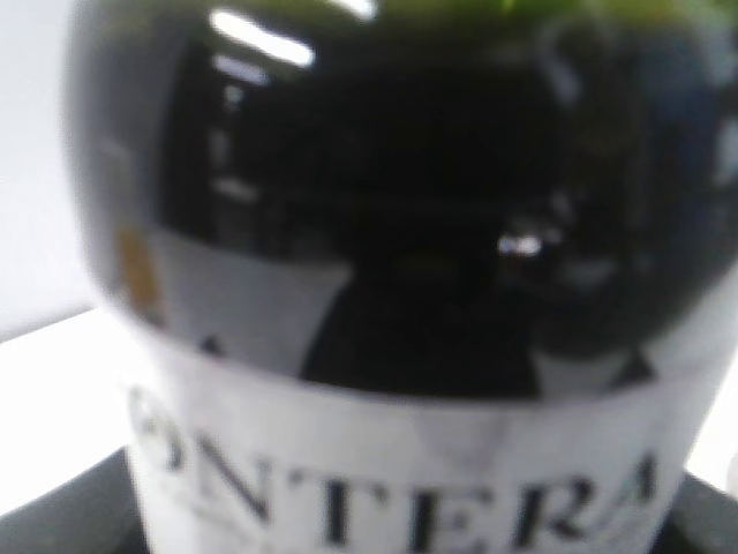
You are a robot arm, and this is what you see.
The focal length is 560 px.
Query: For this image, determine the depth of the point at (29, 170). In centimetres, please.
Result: About 30 cm.
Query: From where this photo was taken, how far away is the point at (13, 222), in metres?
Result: About 0.31 m.
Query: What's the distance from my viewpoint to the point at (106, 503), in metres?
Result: About 0.07 m.
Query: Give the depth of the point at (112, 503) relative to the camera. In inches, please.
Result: About 3 in.
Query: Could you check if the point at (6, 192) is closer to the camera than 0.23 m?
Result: No.
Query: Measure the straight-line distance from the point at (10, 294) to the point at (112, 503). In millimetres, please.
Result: About 309 mm.
